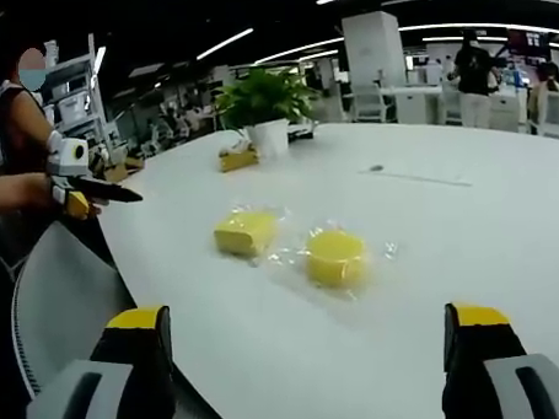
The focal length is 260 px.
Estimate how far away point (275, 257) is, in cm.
38.8
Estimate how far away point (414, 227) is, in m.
0.390
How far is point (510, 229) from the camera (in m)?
0.321
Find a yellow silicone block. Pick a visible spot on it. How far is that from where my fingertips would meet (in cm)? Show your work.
Where the fingertips would meet: pixel (327, 300), depth ≈ 12.8 cm
Yellow silicone block: pixel (336, 253), depth ≈ 31.7 cm
Ahead = object depth - fingertip depth = 31.7 - 12.8 = 18.9 cm
Right of the fingertips ≈ 2.6 cm
Down from the fingertips ≈ 1.8 cm
Straight-line distance = √(ahead² + right² + down²) = √(18.9² + 2.6² + 1.8²) = 19.2 cm
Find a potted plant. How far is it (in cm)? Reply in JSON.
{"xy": [268, 100], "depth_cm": 83.7}
